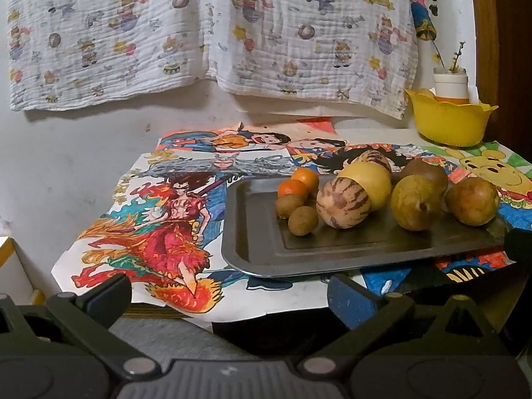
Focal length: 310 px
est. distance the metal tray at (x=252, y=238) to the striped melon at (x=343, y=204) (cm):
9
the striped melon width estimate (cm):
5
camera-to-striped melon distance (cm):
26
